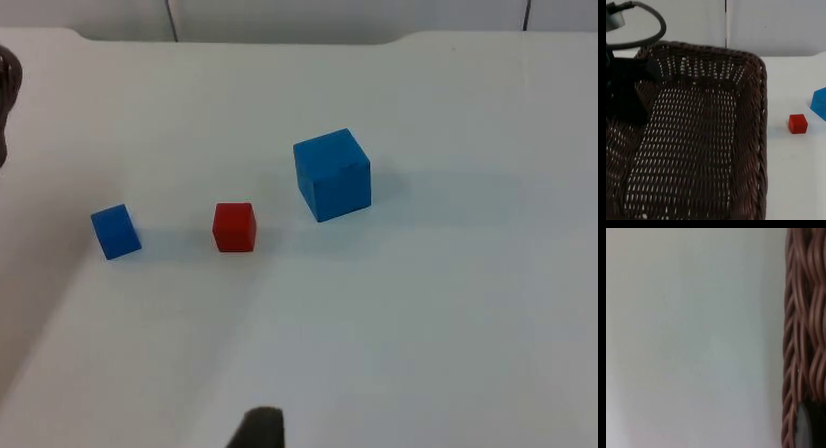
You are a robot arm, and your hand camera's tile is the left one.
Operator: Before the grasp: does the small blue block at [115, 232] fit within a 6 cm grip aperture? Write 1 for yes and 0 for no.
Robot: 1
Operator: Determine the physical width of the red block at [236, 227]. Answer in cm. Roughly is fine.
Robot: Maybe 3 cm.
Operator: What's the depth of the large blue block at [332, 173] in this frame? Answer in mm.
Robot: Roughly 511 mm from the viewpoint.
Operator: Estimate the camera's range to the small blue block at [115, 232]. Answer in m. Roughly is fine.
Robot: Depth: 0.52 m.
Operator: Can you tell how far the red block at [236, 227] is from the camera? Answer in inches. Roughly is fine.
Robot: About 20 in.
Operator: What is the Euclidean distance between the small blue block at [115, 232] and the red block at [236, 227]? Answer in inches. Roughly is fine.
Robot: Around 4 in, point to point.
